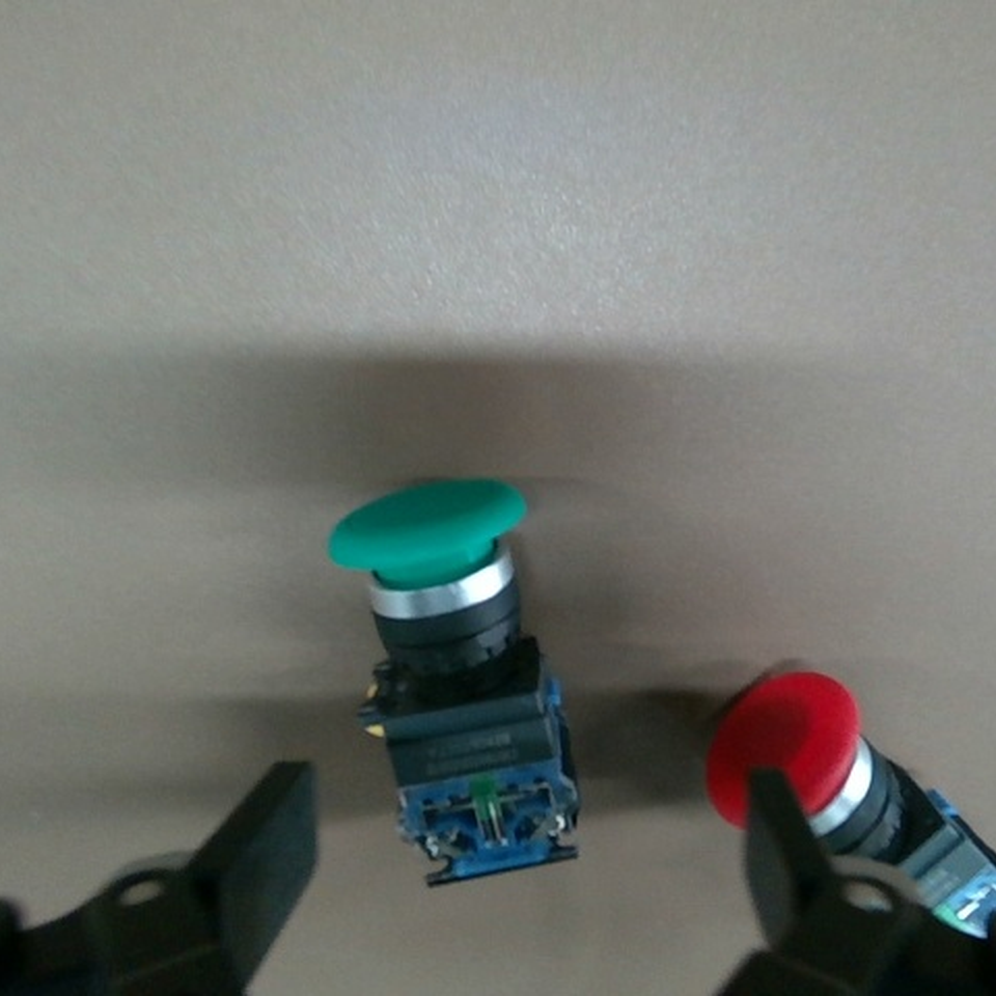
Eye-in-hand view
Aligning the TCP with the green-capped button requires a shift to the left.
